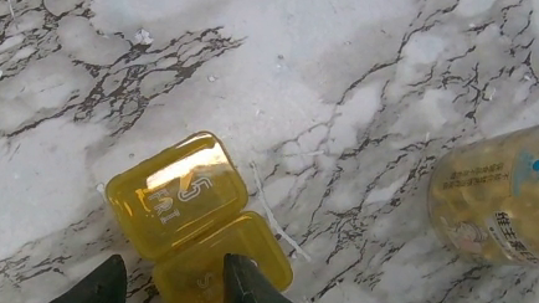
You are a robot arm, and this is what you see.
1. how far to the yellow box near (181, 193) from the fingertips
22 millimeters
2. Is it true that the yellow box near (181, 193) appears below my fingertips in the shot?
no
